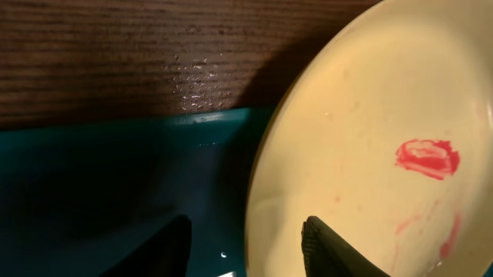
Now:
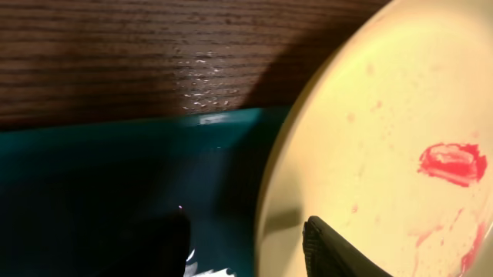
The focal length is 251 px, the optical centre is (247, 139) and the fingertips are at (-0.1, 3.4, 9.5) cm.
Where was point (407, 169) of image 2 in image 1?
[385, 163]
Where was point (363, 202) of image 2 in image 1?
[345, 192]
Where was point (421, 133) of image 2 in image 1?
[397, 131]
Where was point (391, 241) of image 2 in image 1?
[373, 231]
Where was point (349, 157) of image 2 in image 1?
[331, 152]
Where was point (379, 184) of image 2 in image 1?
[360, 177]
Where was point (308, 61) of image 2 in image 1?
[292, 66]
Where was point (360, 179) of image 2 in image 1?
[341, 172]
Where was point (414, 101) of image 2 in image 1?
[390, 103]
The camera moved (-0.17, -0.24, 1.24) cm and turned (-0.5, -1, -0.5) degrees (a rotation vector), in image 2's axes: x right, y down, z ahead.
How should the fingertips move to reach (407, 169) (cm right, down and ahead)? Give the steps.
In image 1: (385, 163)
Lens distortion: small
With the camera's turn undone = (385, 163) rotated by (0.5, 1, 0.5) degrees = (390, 162)
Disparity in x = 390 - 407 = -17 px
Pixels from centre = 390 - 247 = 143 px
Depth = (focal length × move right - pixels from centre × move ahead) / disparity = (251 × (-0.17) - 143 × 1.24) / (-17) = (-42.67 - 177.32) / (-17) = -219.99 / (-17) = 12.9 cm
Right of the camera = (x - centre x) × depth / focal length = (407 - 247) × 12.9 / 251 = 8.2 cm
Down from the camera = (y - centre y) × depth / focal length = (169 - 139) × 12.9 / 251 = 1.5 cm
Offset = (right, down, depth) - fingertips = (8.2, 1.5, 12.9) - (-0.1, 3.4, 9.5) = (8.3, -1.9, 3.4) cm
Is that point where the fingertips would close? no
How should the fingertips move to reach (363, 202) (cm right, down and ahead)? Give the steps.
In image 1: (345, 192)
Lens distortion: small
With the camera's turn undone = (345, 192) rotated by (0.5, 1, 0.5) degrees = (349, 191)
Disparity in x = 349 - 363 = -14 px
Pixels from centre = 349 - 247 = 102 px
Depth = (focal length × move right - pixels from centre × move ahead) / disparity = (251 × (-0.17) - 102 × 1.24) / (-14) = (-42.67 - 126.48) / (-14) = -169.15 / (-14) = 12.1 cm
Right of the camera = (x - centre x) × depth / focal length = (363 - 247) × 12.1 / 251 = 5.6 cm
Down from the camera = (y - centre y) × depth / focal length = (202 - 139) × 12.1 / 251 = 3.0 cm
Offset = (right, down, depth) - fingertips = (5.6, 3.0, 12.1) - (-0.1, 3.4, 9.5) = (5.7, -0.4, 2.6) cm
Is that point where the fingertips would close? no
